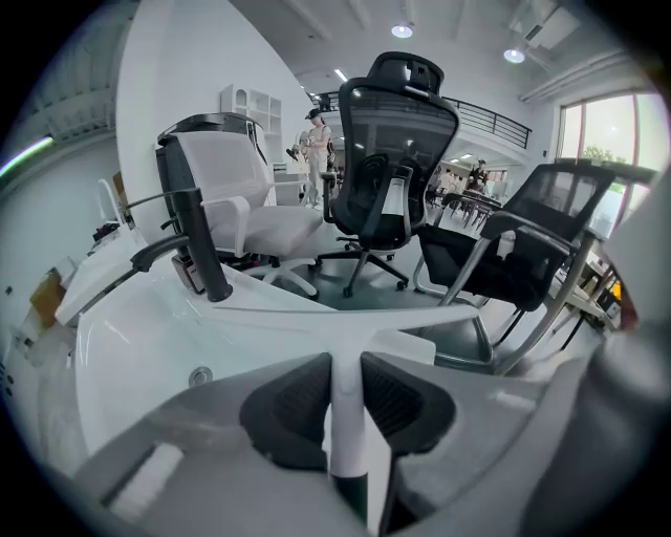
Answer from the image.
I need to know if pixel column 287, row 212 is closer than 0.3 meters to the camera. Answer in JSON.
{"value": false}

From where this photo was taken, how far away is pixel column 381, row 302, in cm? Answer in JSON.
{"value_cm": 87.5}

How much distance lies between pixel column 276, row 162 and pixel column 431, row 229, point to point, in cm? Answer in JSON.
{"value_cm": 266.0}

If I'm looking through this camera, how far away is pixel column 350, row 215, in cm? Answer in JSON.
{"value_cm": 67.6}

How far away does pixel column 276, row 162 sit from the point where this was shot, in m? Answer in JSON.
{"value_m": 2.208}

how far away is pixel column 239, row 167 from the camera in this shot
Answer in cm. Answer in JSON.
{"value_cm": 65.6}

